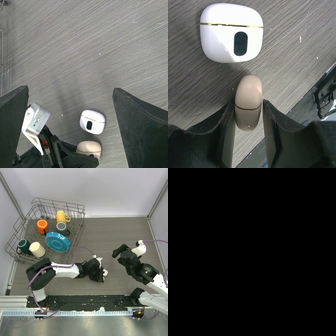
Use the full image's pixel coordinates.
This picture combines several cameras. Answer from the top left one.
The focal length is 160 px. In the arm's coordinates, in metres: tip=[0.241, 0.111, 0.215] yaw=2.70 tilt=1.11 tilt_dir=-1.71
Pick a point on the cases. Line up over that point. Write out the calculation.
Cases: at (93, 121)
Going straight down, the gripper lands at: (123, 95)
Gap right in the picture ≈ -0.055 m
Gap up in the picture ≈ -0.052 m
Picture right, in the arm's axes = (cos(yaw), sin(yaw)) = (cos(2.70), sin(2.70)) = (-0.904, 0.427)
Picture up, in the arm's axes = (-sin(yaw), cos(yaw)) = (-0.427, -0.904)
Move = gap right × picture right + gap up × picture up = -0.055 × (-0.904, 0.427) + (-0.052) × (-0.427, -0.904) = (0.072, 0.024) m
Target = tip + move = (0.241, 0.111) + (0.072, 0.024) = (0.313, 0.135) m
Length of the move = √(0.072² + 0.024²) = 0.076 m
Lined up before the move (within 0.02 m)? 0.076 ≥ 0.02, so no
